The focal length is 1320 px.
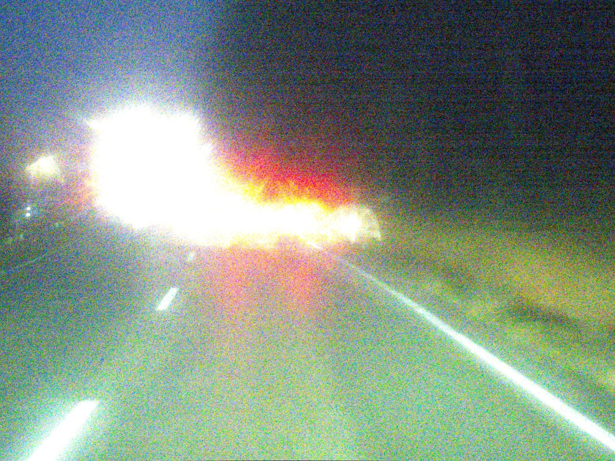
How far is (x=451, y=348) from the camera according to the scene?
13.7 meters

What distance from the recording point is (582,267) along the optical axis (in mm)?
19633

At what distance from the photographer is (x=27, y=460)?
756 centimetres

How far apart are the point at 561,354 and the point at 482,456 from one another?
4514 millimetres

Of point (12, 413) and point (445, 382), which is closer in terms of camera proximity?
point (12, 413)

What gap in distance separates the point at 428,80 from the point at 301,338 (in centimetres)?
3654

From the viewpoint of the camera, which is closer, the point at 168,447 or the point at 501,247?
the point at 168,447

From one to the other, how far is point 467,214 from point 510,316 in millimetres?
19984

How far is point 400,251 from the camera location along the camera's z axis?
101ft

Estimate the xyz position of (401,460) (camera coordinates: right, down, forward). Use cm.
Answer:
(56, 136, 786)

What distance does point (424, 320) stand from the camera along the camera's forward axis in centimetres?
1679

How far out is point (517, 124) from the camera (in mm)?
40925

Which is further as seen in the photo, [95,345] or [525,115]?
[525,115]

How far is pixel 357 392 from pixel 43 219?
2554 cm

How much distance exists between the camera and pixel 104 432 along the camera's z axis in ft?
28.0

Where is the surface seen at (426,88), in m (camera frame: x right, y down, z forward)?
(4.50, -5.35, 49.93)

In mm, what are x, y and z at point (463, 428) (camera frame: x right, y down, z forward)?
(1063, 1341, 8990)

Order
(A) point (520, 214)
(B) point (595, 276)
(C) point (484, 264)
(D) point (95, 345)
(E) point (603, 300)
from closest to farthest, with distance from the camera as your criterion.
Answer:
1. (D) point (95, 345)
2. (E) point (603, 300)
3. (B) point (595, 276)
4. (C) point (484, 264)
5. (A) point (520, 214)

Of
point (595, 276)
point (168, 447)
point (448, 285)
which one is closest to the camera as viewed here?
point (168, 447)

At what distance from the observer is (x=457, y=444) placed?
849 cm

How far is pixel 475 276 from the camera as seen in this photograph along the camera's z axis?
2199 cm

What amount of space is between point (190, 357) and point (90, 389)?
7.32 feet

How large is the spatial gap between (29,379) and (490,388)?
150 inches
